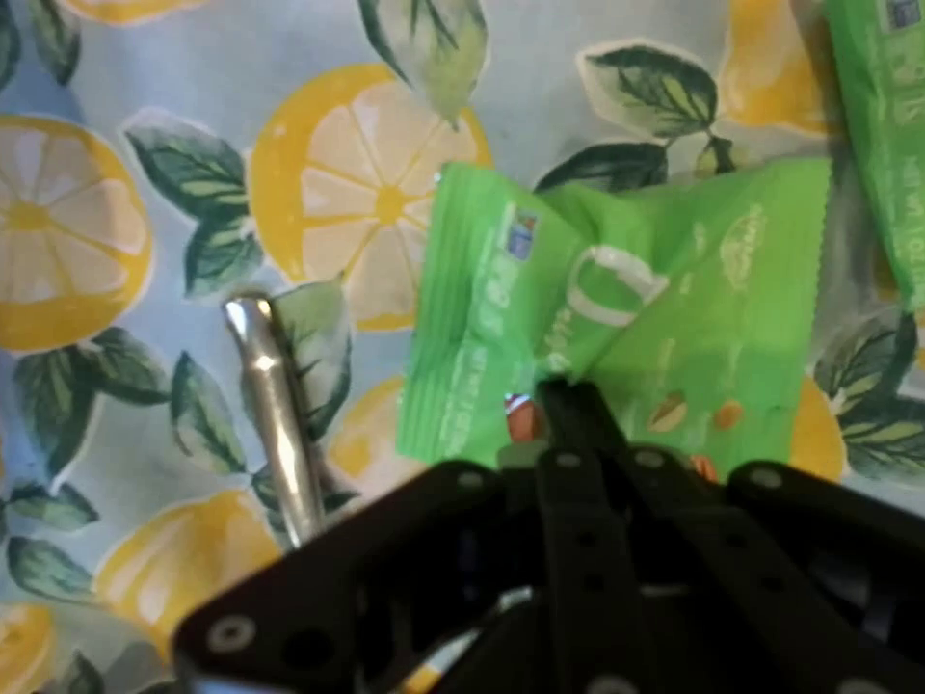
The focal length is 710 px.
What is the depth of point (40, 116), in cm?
22.0
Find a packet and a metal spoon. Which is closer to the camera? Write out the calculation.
Packet: pixel (720, 280), depth ~ 16.0 cm
Metal spoon: pixel (281, 424), depth ~ 22.6 cm
Depths: 16.0 < 22.6
Closer: packet
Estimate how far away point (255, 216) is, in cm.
21.7
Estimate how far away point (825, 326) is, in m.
0.198
